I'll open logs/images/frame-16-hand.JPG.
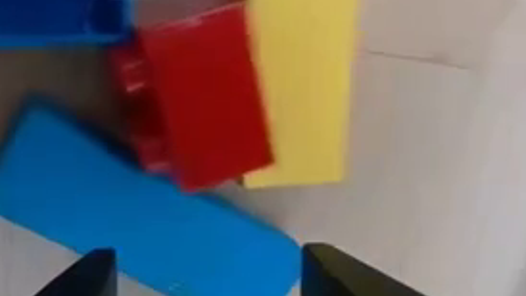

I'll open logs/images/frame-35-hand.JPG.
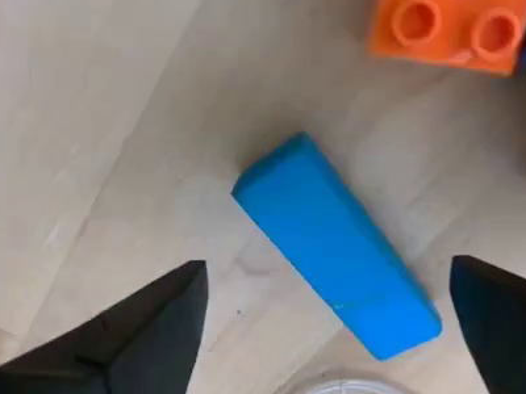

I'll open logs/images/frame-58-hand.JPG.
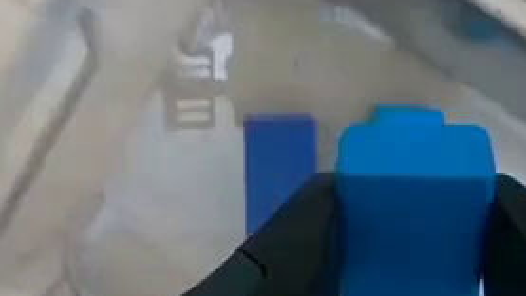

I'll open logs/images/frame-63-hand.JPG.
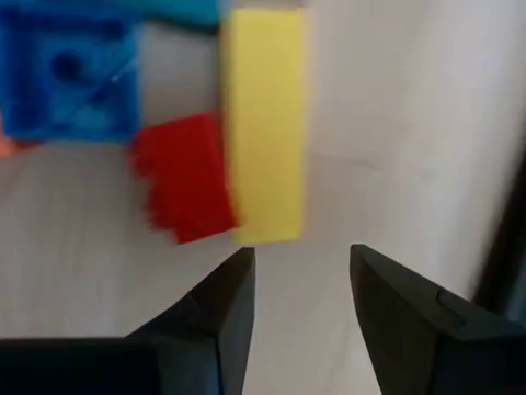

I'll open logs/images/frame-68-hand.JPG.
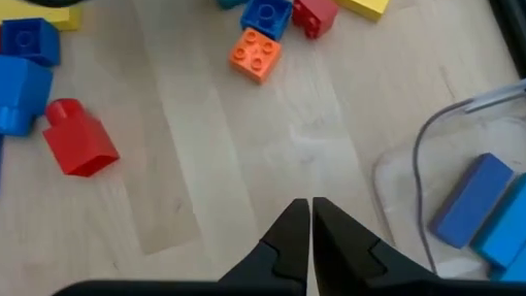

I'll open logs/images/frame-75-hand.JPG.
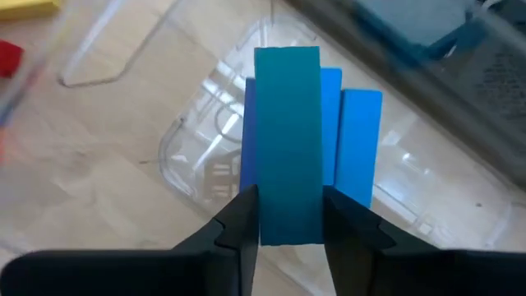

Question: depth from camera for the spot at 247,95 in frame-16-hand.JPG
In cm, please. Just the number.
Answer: 11.3

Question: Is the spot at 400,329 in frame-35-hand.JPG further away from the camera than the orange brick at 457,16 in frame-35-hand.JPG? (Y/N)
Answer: Y

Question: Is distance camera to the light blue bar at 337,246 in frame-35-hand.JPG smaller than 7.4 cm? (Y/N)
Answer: N

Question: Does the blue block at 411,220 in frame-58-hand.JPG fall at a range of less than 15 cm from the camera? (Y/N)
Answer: Y

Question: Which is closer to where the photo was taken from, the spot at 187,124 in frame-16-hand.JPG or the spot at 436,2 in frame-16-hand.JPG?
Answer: spot at 187,124 in frame-16-hand.JPG

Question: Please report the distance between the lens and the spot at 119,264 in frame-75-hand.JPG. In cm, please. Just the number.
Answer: 3.6

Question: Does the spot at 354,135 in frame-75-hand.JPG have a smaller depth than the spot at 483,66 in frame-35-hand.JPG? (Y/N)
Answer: N

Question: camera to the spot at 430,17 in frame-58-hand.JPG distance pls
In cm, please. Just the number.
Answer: 20.9

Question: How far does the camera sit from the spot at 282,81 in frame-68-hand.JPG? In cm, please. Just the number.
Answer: 28.5

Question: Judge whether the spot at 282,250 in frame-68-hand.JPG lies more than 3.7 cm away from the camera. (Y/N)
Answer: Y

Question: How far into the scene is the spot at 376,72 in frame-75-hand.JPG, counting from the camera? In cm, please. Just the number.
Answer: 18.1

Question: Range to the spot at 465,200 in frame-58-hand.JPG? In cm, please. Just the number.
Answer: 8.9

